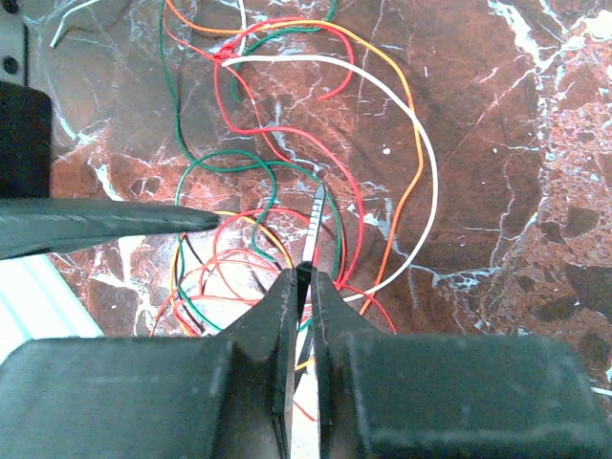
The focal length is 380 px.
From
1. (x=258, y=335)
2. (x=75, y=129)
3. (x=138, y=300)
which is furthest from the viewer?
(x=75, y=129)

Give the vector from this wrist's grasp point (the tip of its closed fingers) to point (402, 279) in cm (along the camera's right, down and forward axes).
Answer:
(5.5, 0.7, 4.8)

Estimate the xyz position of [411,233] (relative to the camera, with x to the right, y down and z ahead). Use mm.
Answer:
(54, 1, 198)

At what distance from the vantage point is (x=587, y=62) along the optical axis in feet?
0.60

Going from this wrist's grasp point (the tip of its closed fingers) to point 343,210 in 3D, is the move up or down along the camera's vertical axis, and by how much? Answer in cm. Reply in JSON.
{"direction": "up", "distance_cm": 3.0}

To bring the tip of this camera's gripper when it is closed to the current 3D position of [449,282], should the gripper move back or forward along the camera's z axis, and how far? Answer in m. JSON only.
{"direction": "forward", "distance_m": 0.042}

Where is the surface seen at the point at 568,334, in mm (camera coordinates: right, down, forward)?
(123, 48, 175)

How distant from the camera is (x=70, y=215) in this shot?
100 millimetres

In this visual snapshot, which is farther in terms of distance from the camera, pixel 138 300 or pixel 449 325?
pixel 138 300

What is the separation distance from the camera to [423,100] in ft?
0.66

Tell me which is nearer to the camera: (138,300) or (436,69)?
(436,69)

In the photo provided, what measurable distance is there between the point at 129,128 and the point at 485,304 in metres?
0.24

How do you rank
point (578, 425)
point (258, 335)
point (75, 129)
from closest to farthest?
point (578, 425) → point (258, 335) → point (75, 129)

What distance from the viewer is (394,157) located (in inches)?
8.00

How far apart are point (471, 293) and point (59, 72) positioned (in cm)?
31.3

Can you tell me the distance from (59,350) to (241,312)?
190 mm

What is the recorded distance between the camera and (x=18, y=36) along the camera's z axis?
135 mm

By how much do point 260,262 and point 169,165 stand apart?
8.8 centimetres

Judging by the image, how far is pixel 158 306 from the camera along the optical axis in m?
0.23

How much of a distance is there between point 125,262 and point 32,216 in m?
0.16

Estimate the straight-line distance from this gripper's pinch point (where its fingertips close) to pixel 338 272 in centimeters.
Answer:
6.2

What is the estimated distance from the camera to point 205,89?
0.779 feet

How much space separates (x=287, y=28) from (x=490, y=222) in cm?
16.2

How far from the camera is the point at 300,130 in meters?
0.22

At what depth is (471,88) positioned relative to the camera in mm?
196

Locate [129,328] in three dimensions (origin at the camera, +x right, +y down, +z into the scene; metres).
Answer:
(-0.114, 0.061, 0.238)
